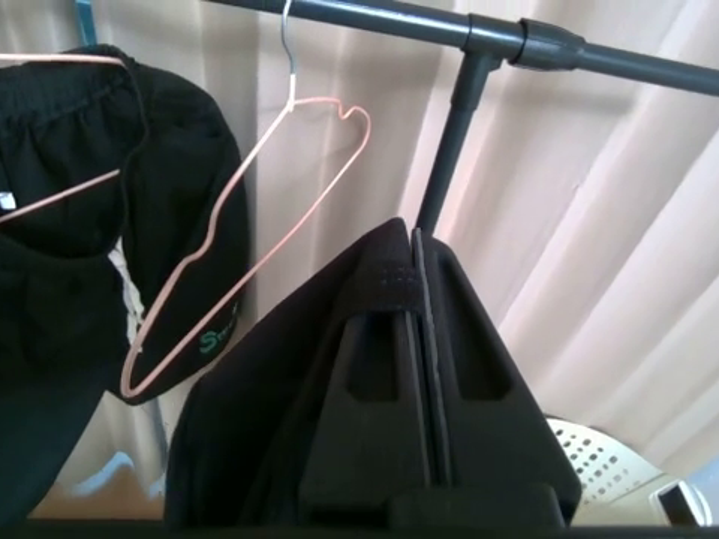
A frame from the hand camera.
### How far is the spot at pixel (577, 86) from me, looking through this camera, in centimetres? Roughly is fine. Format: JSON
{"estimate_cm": 58}

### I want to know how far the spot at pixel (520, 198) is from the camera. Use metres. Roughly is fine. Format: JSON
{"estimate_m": 0.68}

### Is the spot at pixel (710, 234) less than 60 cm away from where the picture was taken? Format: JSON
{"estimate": false}

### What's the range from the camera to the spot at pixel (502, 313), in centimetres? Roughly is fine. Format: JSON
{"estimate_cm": 77}

